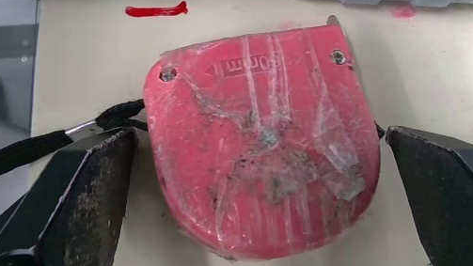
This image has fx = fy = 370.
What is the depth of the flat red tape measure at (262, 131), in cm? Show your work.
Real size ≈ 5.4 cm
Endpoints: (243, 36), (288, 255)
Apparent size = √((288 - 243)² + (255 - 36)²) = 224 px
Distance from the camera = focal length · real size / apparent size = 370 · 5.4 / 224 = 8.9 cm
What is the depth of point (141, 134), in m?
0.104
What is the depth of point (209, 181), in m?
0.083
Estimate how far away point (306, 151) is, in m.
0.086
